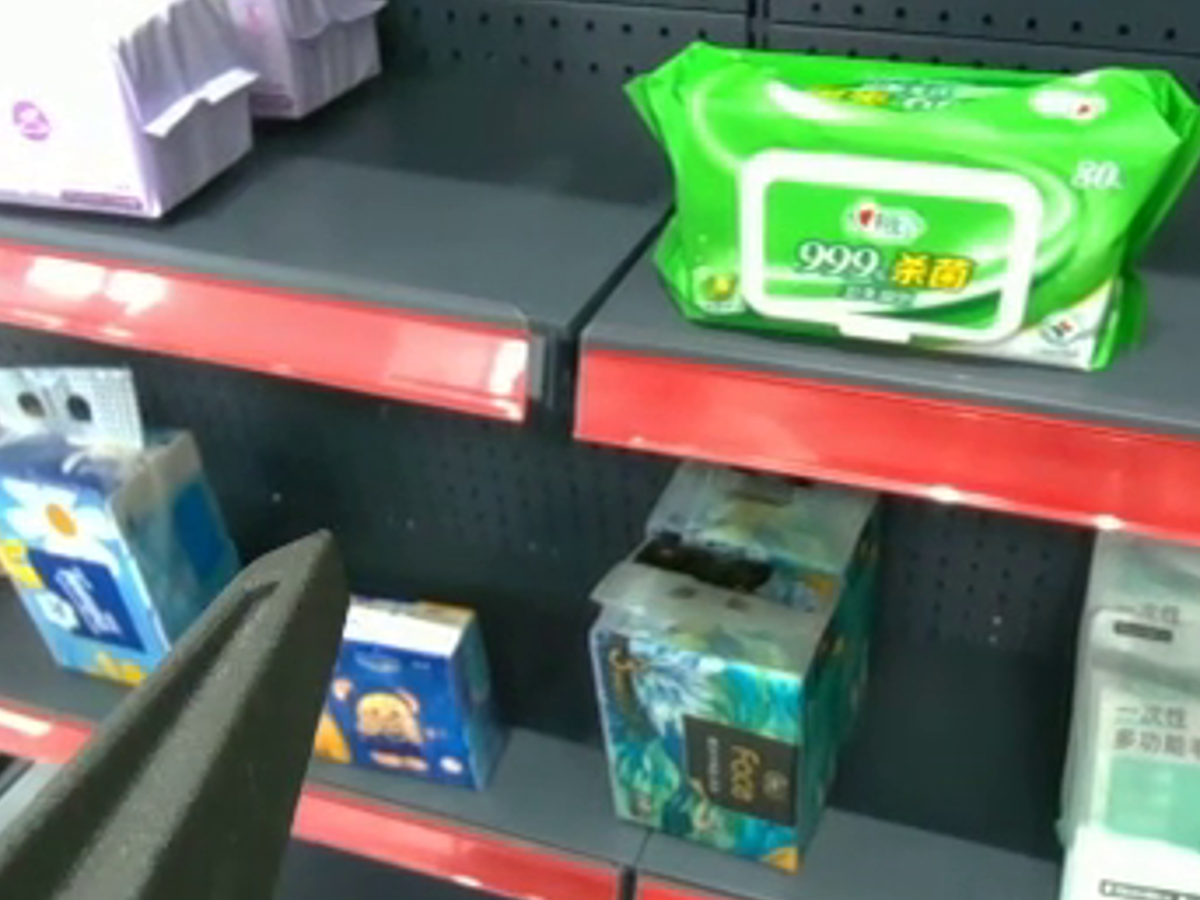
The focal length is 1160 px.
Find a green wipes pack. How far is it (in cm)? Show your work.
Position in the image: (921, 190)
Edge pixels: (674, 196), (1160, 221)
Span in pixels = √((1160 − 674)² + (221 − 196)²) = 487 px
Actual span ≈ 18.4 cm
Depth = focal length × actual span ÷ span in pixels = 1160 × 18.4 ÷ 487 = 43.8 cm
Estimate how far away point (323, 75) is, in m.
0.663
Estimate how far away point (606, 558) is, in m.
0.920
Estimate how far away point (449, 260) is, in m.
0.535
